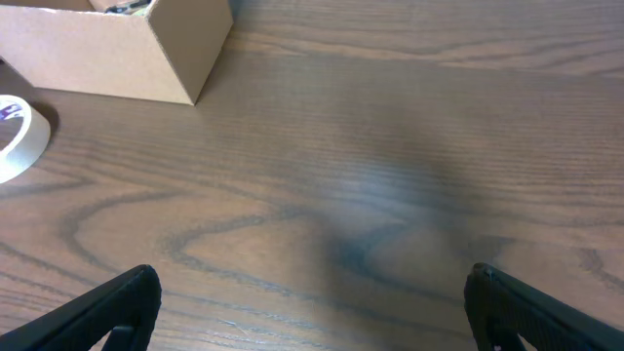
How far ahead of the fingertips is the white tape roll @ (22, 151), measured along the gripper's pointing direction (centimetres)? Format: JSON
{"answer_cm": 19.4}
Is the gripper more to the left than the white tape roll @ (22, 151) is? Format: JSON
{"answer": false}
